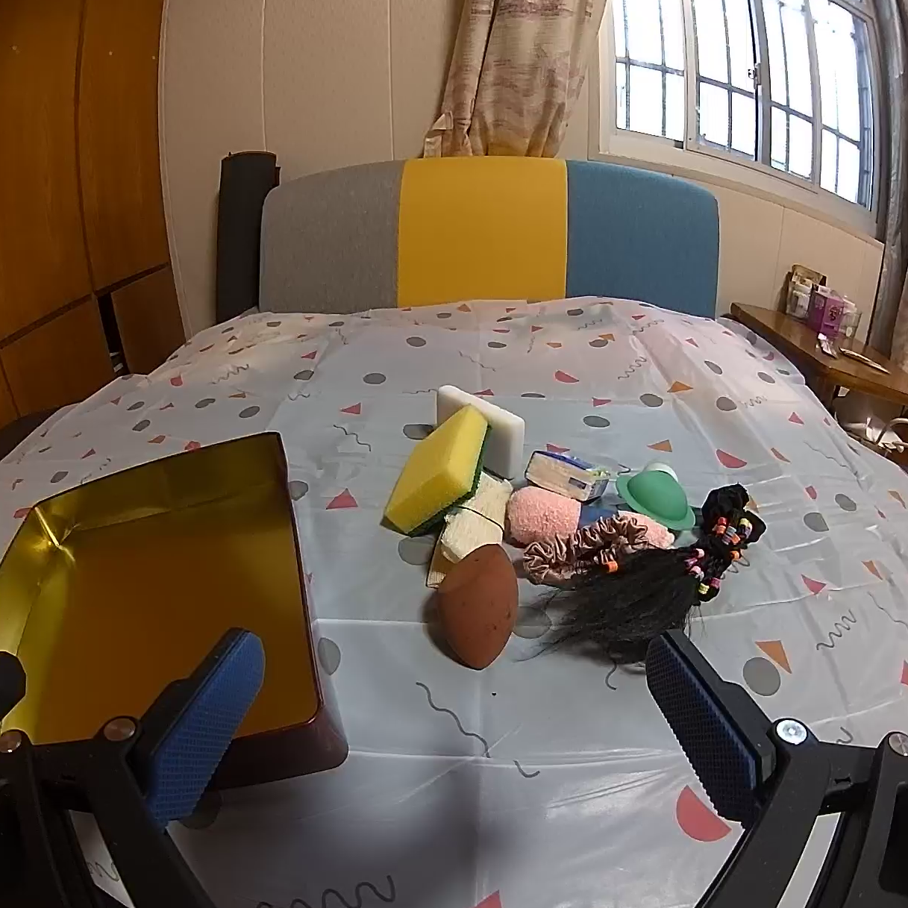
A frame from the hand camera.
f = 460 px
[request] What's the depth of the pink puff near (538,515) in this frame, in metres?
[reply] Close to 0.329 metres.
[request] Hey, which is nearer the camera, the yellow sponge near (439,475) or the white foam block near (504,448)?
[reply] That's the yellow sponge.
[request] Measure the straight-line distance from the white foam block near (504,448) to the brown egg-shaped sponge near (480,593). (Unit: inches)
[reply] About 6.9 inches, straight-line.
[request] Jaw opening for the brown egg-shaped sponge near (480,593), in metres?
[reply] I'd put it at 0.045 metres.
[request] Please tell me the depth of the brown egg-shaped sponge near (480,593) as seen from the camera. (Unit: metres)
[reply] Close to 0.250 metres.
